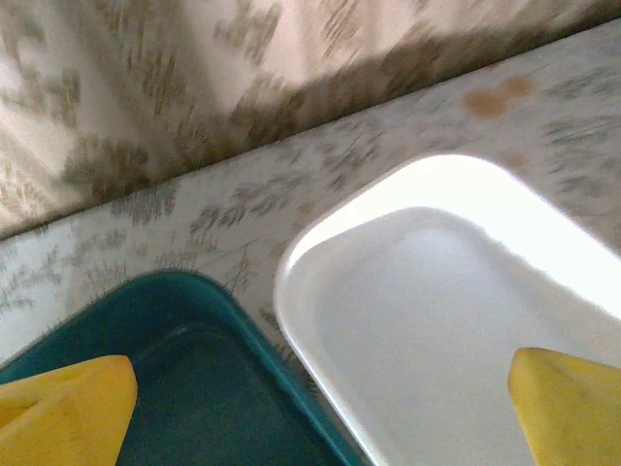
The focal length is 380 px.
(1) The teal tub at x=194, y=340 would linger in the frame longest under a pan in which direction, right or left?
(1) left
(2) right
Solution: (1) left
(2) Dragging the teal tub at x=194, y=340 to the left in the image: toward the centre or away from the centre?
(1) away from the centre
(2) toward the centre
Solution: (1) away from the centre
